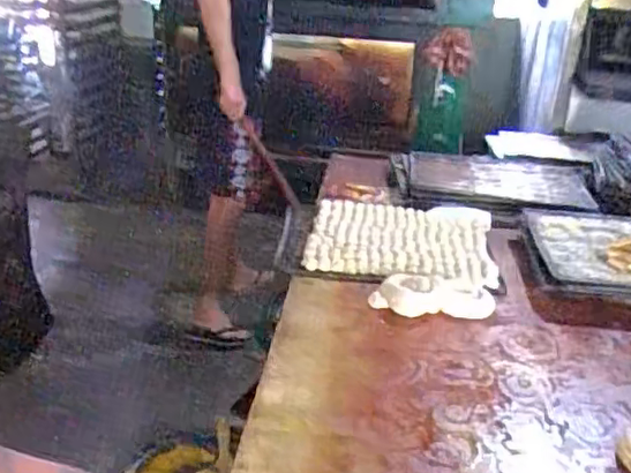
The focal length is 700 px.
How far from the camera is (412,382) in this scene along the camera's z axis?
1085 mm

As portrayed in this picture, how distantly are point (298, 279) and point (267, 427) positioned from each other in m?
0.38

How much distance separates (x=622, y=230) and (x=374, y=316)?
23.60 inches

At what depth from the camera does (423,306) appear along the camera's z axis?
3.987 ft

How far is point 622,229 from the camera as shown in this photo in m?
1.44

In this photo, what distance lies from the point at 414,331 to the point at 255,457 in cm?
39.0

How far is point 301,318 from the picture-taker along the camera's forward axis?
1.26 metres

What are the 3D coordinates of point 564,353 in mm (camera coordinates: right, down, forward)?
(408, 192, 1109)

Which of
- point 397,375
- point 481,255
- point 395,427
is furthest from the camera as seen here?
point 481,255

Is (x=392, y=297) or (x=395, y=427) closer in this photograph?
(x=395, y=427)

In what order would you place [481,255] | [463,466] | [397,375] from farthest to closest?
1. [481,255]
2. [397,375]
3. [463,466]

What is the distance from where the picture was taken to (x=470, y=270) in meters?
1.28

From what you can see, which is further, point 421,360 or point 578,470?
point 421,360

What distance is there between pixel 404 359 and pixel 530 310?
26.3 centimetres

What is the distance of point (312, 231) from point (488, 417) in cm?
62.4

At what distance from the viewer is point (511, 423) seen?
3.121 feet

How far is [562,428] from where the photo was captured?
93.9 centimetres

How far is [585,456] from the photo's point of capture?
89.0 centimetres

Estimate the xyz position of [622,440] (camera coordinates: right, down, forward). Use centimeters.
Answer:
(41.5, 27.6, 90.9)

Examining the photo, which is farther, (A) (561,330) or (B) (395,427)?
(A) (561,330)

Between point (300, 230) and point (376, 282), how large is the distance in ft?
0.81

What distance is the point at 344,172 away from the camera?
6.217 feet

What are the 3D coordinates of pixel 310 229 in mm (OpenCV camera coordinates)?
(-8, -14, 1473)
